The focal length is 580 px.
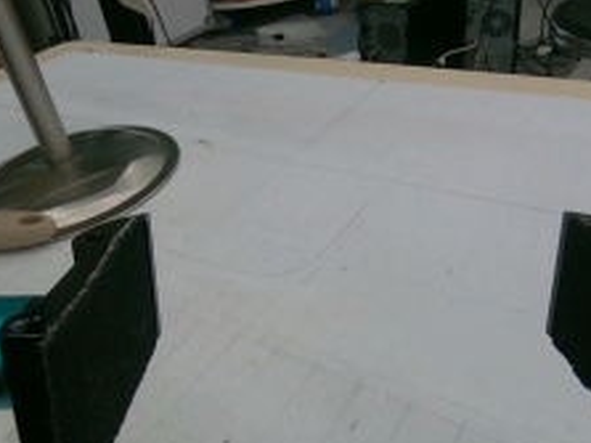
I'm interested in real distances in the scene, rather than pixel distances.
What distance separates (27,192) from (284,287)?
0.19m

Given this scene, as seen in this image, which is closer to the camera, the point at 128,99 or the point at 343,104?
the point at 343,104

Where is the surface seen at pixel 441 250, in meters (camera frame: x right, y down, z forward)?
(0.068, 0.014, 0.268)

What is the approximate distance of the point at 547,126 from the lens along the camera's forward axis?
13.65 inches

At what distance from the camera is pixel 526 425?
18.9cm

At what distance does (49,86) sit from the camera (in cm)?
55.4

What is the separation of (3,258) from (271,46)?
241.2 cm

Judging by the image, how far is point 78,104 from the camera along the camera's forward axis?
1.636 ft

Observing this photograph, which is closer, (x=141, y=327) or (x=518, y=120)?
(x=141, y=327)

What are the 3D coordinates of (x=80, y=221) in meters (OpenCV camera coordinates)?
(-0.123, 0.000, 0.331)

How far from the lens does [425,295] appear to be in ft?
0.81

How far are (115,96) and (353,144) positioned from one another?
24.4 centimetres

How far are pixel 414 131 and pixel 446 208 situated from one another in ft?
0.29

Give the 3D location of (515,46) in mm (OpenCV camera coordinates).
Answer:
(643, -511, 1685)

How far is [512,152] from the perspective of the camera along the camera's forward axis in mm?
329

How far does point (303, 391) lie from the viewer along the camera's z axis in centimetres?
21.4

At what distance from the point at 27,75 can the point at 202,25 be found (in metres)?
2.46

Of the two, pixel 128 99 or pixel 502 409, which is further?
pixel 128 99

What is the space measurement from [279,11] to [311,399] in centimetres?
297.9

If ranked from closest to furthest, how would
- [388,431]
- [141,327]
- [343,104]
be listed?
1. [141,327]
2. [388,431]
3. [343,104]

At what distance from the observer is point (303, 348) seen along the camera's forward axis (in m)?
0.23

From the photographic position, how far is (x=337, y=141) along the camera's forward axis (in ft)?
1.22

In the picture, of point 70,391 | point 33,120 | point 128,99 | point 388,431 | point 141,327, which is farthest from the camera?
point 128,99
